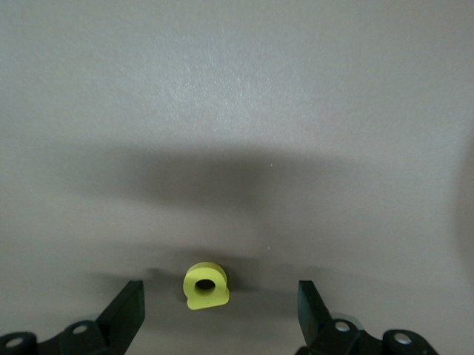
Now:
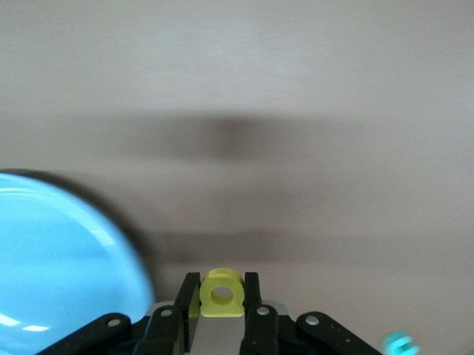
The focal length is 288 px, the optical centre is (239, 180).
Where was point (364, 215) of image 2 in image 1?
[194, 244]
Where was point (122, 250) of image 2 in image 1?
out of view
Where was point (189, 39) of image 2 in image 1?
out of view
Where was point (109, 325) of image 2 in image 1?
on the gripper
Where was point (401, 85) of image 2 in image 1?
[242, 75]
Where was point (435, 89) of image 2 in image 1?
[286, 87]
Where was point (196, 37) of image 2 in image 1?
out of view
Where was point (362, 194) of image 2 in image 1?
[192, 214]
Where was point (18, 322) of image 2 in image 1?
out of view
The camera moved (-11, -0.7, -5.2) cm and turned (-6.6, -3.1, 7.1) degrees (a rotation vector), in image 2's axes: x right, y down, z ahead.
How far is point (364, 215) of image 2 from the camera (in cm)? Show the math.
In image 1: (194, 244)
Lens distortion: small
With the camera's turn undone = (194, 244) rotated by (6.6, 3.1, -7.1) degrees = (217, 214)
Parallax in x = 217 - 364 = -147 px
Pixels from centre = 217 - 239 = -22 px
Depth = (focal length · move right - pixels from centre · move ahead) / parallax = (288 · (-11) - (-22) · (-5.2)) / (-147) = (-3168 - 114.4) / (-147) = -3282.4 / (-147) = 22.3 cm
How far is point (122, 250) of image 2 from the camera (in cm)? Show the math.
In image 1: out of view, so can't triangulate
Depth by eye ≈ 20.2 cm
